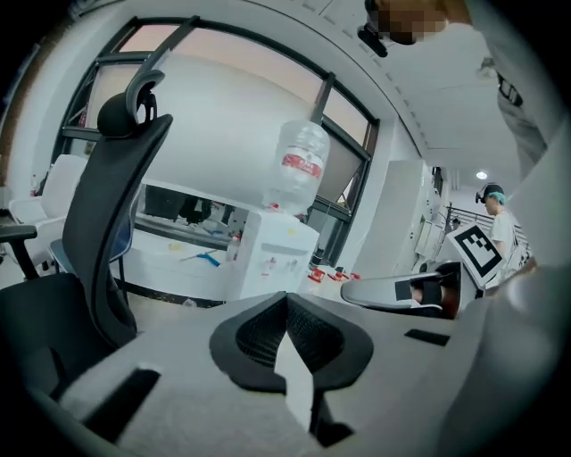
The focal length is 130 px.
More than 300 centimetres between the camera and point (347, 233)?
no
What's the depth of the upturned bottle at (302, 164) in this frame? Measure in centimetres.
About 55.2 centimetres.
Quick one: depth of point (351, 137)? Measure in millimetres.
Roughly 1310 millimetres from the viewpoint.
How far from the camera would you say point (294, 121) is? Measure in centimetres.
The camera is 53.0 centimetres from point (294, 121).
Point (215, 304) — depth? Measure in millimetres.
Approximately 869 millimetres.
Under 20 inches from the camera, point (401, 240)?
no
